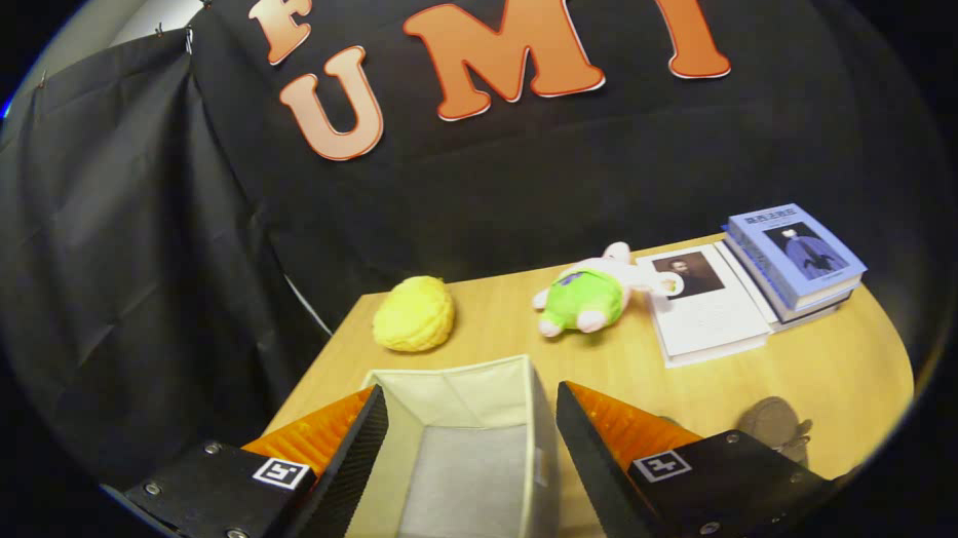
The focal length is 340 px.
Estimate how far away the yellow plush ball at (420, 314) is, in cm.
64.2
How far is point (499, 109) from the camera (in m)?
0.66
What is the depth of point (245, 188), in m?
0.92
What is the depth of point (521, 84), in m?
0.62
